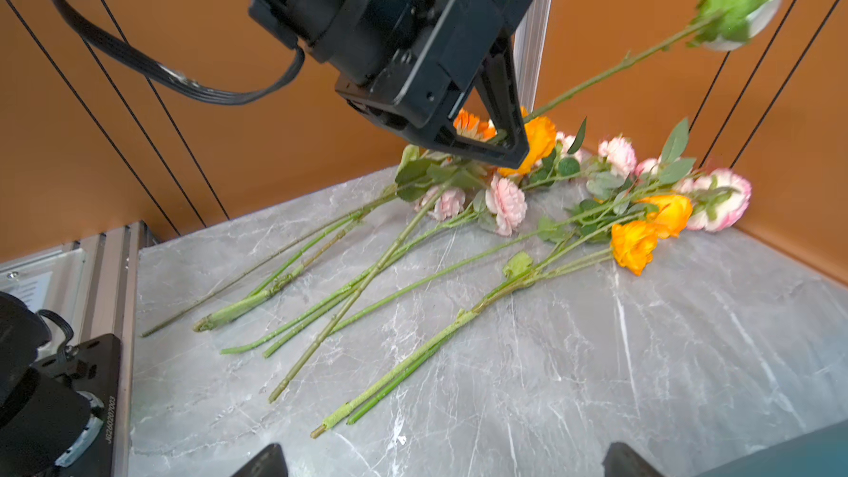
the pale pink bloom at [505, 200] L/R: Right
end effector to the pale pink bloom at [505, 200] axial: 34.9 cm
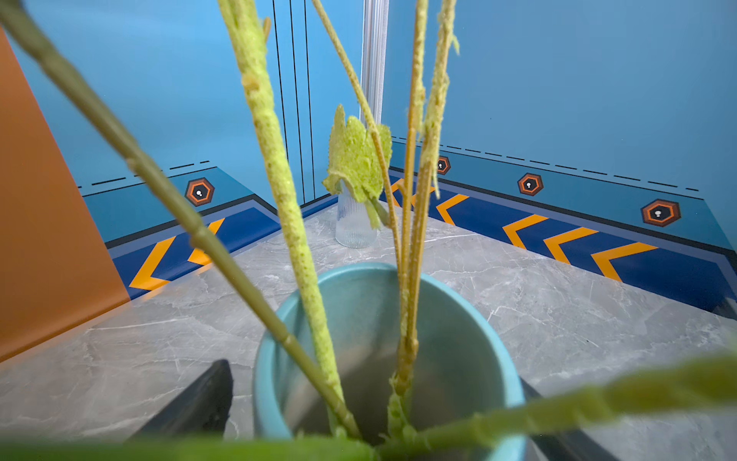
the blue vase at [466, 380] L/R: Right
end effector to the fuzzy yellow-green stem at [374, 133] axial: 4.8 cm
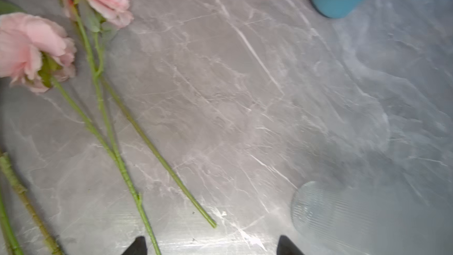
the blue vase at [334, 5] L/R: Right
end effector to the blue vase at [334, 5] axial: 31.1 cm
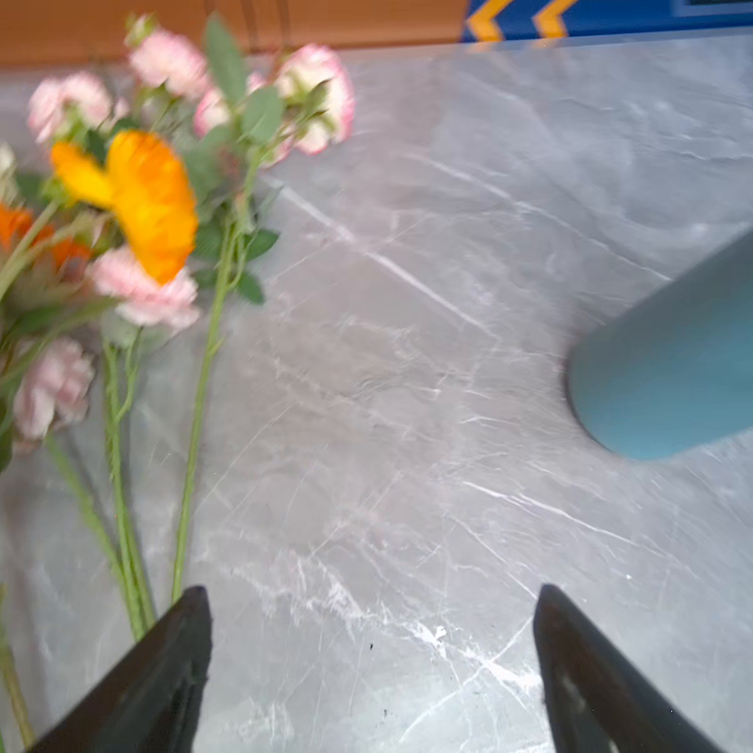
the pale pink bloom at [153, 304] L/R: Left
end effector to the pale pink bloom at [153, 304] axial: 21.5 cm
